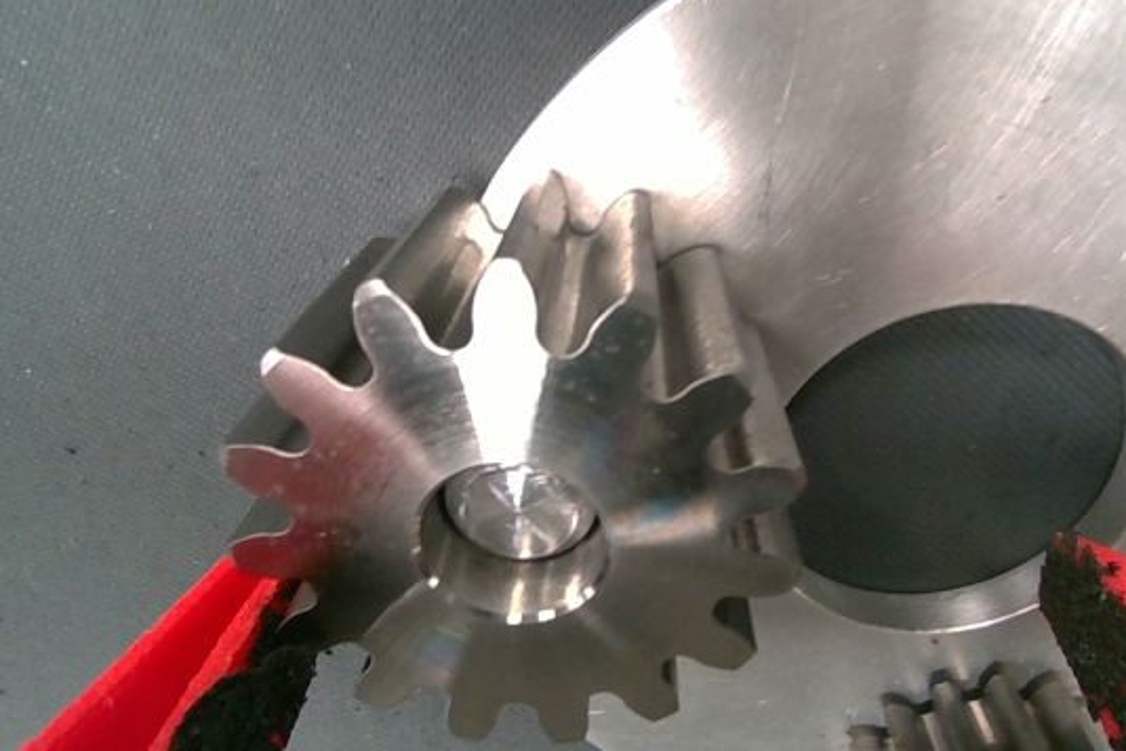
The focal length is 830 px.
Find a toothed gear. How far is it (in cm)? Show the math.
Location: (533, 514)
Edge pixels: (357, 639), (731, 309)
Size in the image = sqrt((731 - 357)**2 + (639 - 309)**2) = 499 px
Actual size ~ 4.7 cm
Distance from the camera = focal length * actual size / size in the image = 830 * 4.7 / 499 = 7.8 cm
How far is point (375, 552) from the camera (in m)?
0.07
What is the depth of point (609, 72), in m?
0.08
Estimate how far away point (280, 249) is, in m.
0.10
